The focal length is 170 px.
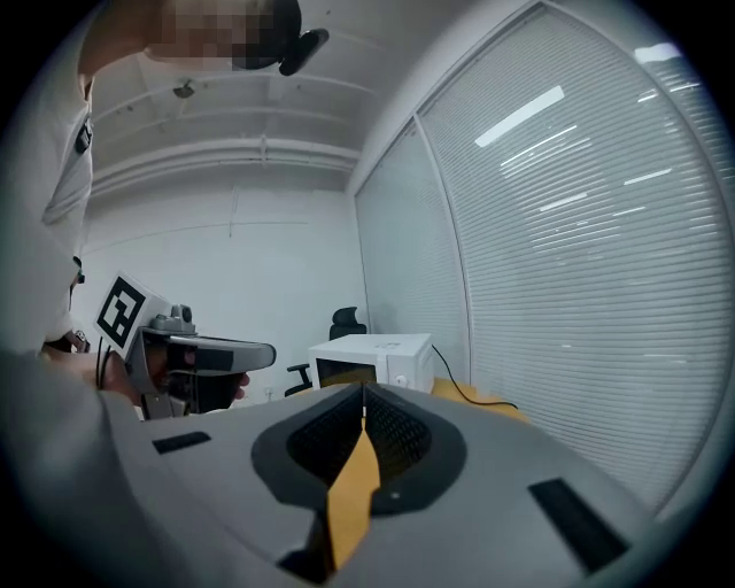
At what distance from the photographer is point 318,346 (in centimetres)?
67.6

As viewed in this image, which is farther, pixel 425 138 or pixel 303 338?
pixel 303 338

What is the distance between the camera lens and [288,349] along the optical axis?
157.6 centimetres

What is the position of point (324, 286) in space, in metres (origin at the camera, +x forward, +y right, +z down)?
(1.775, -0.445, -0.104)

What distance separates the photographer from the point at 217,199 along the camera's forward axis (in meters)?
1.383

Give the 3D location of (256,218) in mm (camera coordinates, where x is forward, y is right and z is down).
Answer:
(1557, -1160, -818)

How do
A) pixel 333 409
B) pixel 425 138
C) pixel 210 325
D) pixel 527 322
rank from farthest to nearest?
pixel 210 325 > pixel 425 138 > pixel 527 322 > pixel 333 409

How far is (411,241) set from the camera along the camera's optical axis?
108.3 cm

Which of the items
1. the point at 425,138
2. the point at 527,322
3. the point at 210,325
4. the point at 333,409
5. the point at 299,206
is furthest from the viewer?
the point at 299,206

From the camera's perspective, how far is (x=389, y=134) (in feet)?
3.523

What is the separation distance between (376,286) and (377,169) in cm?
106.6

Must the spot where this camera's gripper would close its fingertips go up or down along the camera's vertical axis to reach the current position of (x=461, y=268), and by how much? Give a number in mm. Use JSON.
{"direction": "up", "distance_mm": 190}

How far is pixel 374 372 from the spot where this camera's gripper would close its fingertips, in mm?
443

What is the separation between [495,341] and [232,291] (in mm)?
2023

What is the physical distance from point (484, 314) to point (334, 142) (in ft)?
7.533

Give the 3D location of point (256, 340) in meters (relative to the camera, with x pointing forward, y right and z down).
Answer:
(1.472, -1.055, 0.421)

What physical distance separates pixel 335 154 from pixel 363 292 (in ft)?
4.836

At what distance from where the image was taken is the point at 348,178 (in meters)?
1.844

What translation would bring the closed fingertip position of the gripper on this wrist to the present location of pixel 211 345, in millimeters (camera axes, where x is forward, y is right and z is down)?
(12, -129, -11)

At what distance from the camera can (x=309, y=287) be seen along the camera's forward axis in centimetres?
171.6

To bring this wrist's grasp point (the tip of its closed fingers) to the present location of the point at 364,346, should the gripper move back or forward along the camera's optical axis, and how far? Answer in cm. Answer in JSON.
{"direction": "forward", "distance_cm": 50.3}

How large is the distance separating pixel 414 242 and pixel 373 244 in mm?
541

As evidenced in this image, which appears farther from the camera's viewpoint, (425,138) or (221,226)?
(221,226)

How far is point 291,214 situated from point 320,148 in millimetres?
746

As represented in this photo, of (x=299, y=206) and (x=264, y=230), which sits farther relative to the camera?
(x=299, y=206)

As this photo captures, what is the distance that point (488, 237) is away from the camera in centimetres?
63.2

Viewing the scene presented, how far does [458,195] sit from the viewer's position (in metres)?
0.725
